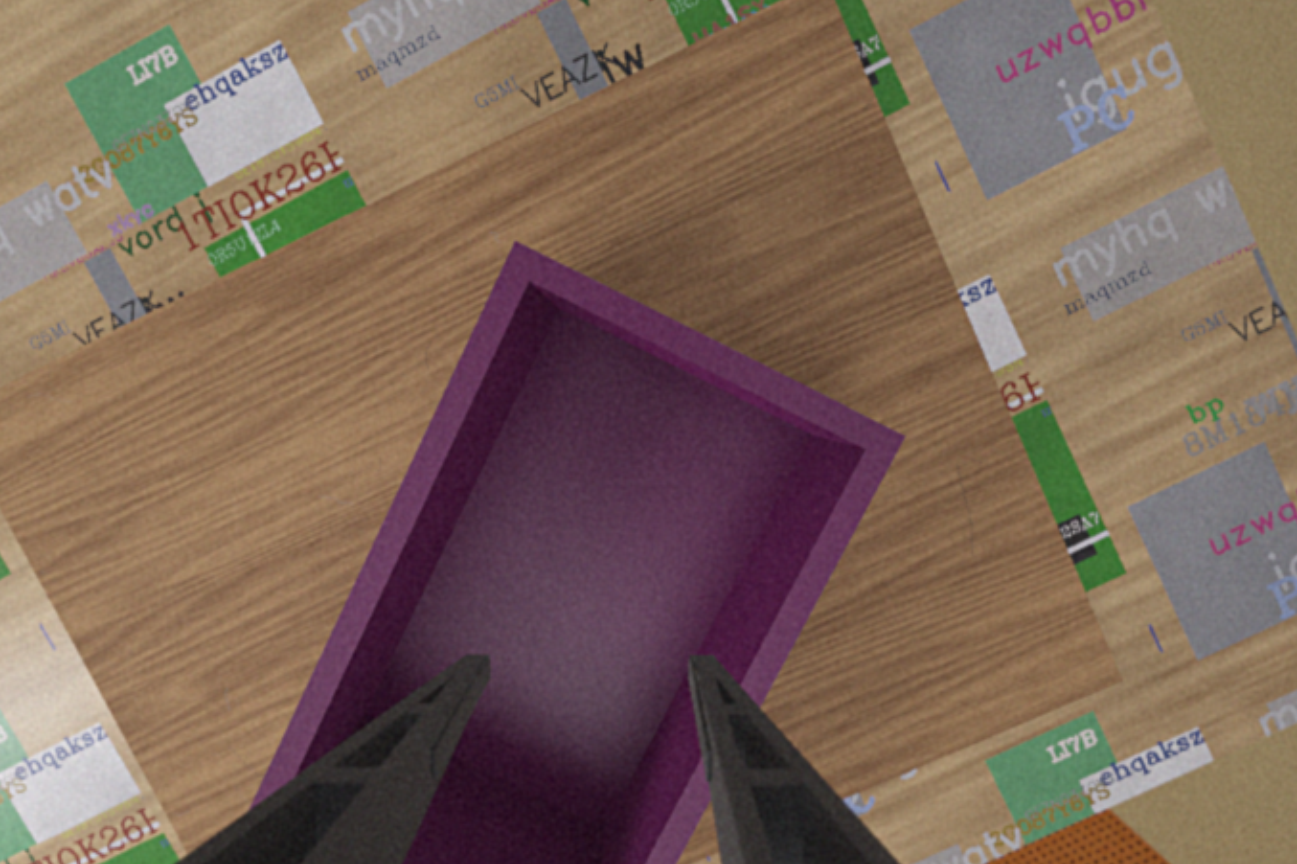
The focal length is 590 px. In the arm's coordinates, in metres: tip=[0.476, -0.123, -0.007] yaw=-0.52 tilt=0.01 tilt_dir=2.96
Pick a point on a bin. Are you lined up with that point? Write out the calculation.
Bin: at (587, 581)
Spot straight below the gripper: (614, 548)
Offset right in the image ≈ -0.009 m
Offset up in the image ≈ -0.012 m
Image right, in the arm's axes = (cos(yaw), sin(yaw)) = (cos(-0.52), sin(-0.52)) = (0.868, -0.497)
Image up, in the arm's axes = (-sin(yaw), cos(yaw)) = (0.497, 0.868)
Move = offset right * image right + offset up * image up = -0.009 * (0.868, -0.497) + (-0.012) * (0.497, 0.868) = (-0.014, -0.006) m
Goal = tip + move = (0.476, -0.123) + (-0.014, -0.006) = (0.462, -0.129) m
Length of the move = sqrt((-0.014)^2 + (-0.006)^2) = 0.015 m
Lined up (within 0.02 m)? 0.015 < 0.02, so yes
